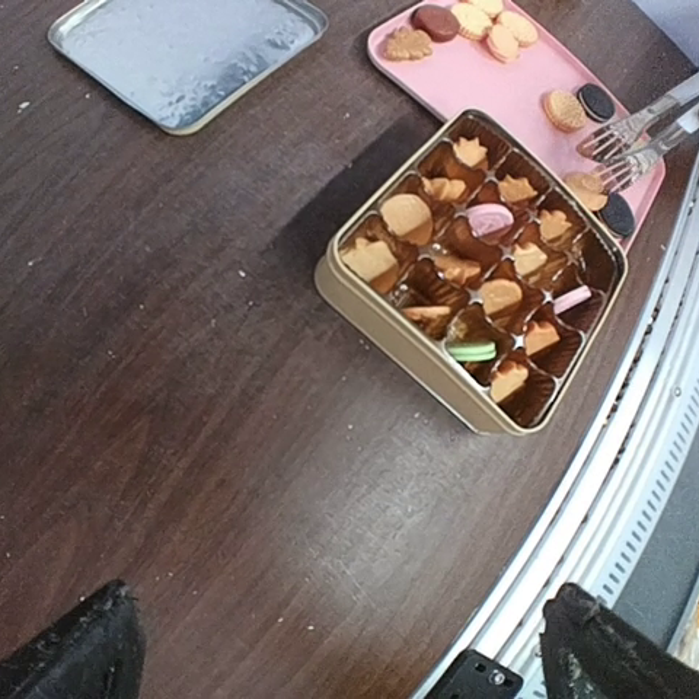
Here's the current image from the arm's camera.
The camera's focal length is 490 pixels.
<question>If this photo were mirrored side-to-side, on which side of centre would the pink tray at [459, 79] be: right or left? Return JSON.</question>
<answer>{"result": "left"}</answer>
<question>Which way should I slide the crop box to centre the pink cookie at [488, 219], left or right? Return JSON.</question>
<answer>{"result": "right"}</answer>
